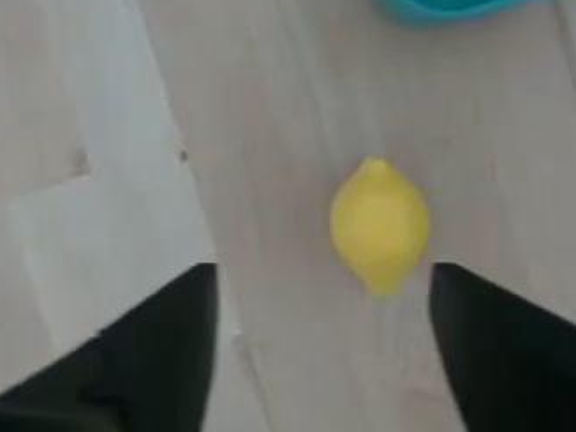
- the lemon at 379,224 sideways distance from gripper: Right by 1.2 in.
- depth reading for the lemon at 379,224: 9.3 in.
